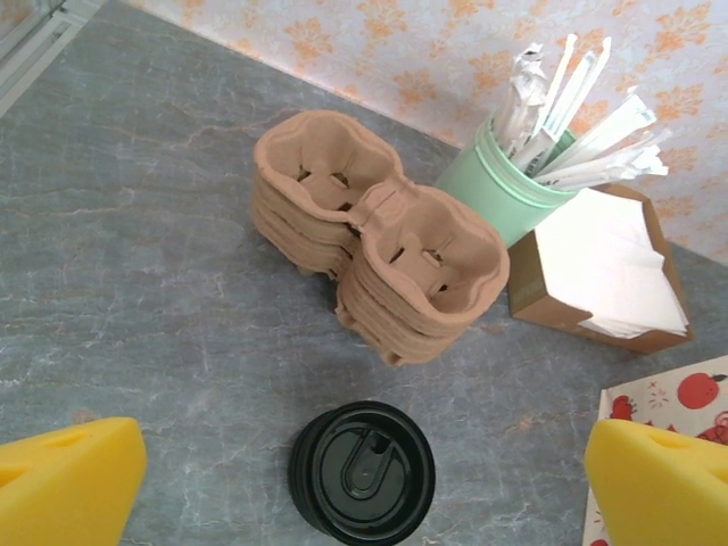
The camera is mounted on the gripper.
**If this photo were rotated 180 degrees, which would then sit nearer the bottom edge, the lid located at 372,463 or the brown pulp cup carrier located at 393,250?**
the brown pulp cup carrier

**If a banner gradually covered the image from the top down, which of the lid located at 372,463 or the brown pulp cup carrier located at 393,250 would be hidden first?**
the brown pulp cup carrier

